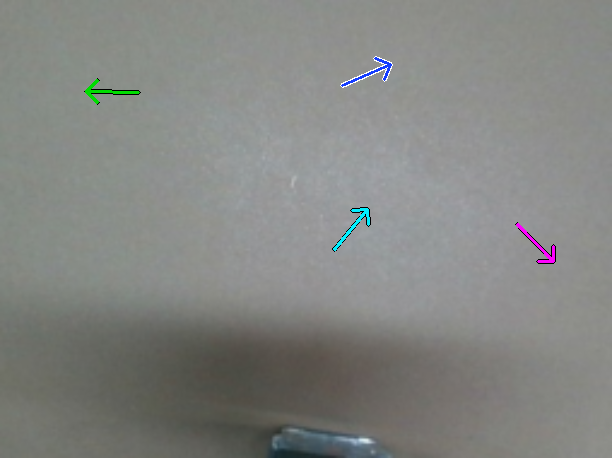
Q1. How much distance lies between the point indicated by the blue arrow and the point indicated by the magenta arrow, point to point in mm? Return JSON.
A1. {"result_mm": 86}

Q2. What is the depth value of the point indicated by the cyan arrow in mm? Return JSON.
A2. {"result_mm": 206}

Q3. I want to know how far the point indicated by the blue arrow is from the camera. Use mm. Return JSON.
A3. {"result_mm": 209}

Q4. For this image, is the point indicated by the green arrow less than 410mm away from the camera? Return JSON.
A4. {"result": true}

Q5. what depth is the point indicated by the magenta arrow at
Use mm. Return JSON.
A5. {"result_mm": 203}

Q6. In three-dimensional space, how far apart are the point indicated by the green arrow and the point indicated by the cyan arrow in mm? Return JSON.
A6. {"result_mm": 96}

